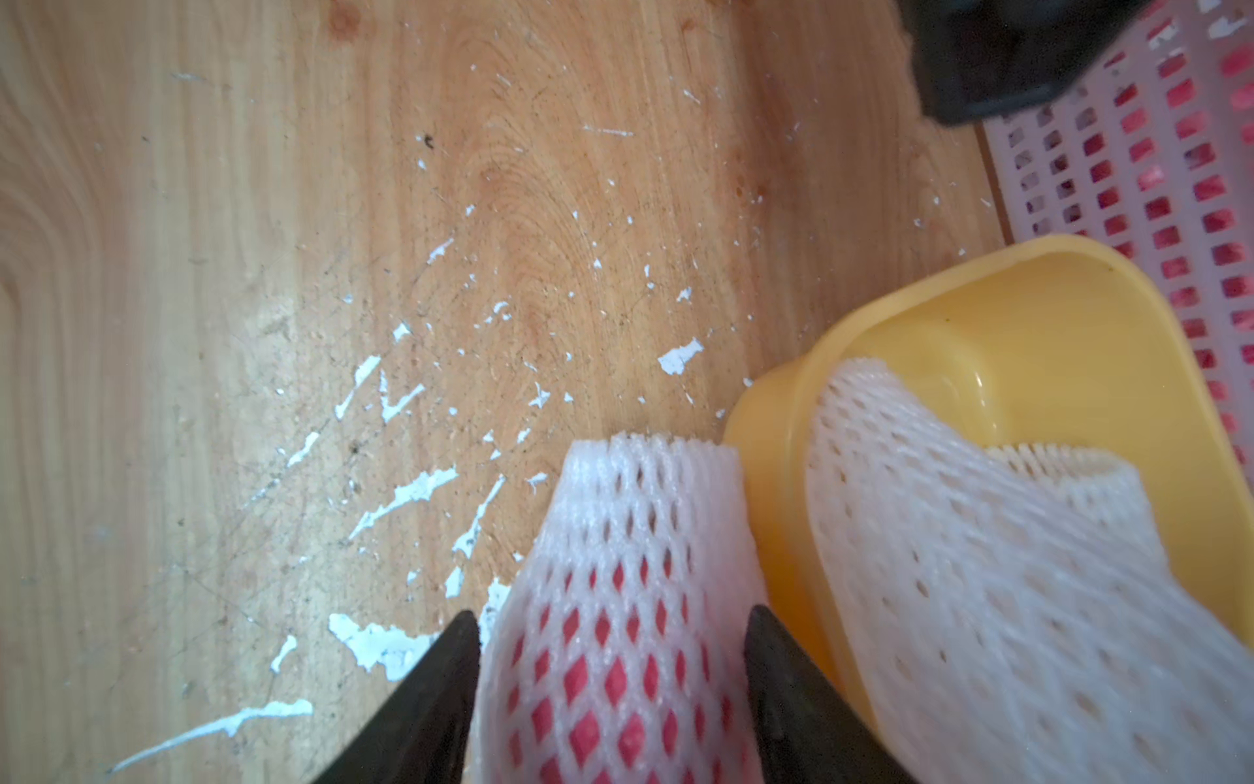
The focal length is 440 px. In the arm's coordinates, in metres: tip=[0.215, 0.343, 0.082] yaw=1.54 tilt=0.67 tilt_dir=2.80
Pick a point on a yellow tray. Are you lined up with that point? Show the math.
Yellow tray: pixel (1038, 344)
Going straight down, the gripper lands at: (616, 632)
Error right in the image ≈ 0.185 m
Error up in the image ≈ 0.080 m
Image right, in the arm's axes = (cos(yaw), sin(yaw)) = (cos(1.54), sin(1.54)) = (0.031, 1.000)
Image up, in the arm's axes = (-sin(yaw), cos(yaw)) = (-1.000, 0.031)
Move = error right × image right + error up × image up = 0.185 × (0.031, 1.000) + 0.080 × (-1.000, 0.031) = (-0.074, 0.187) m
Goal = tip + move = (0.215, 0.343) + (-0.074, 0.187) = (0.141, 0.530) m
Length of the move = √((-0.074)² + 0.187²) = 0.201 m
Lined up (within 0.02 m)? 0.201 ≥ 0.02, so no
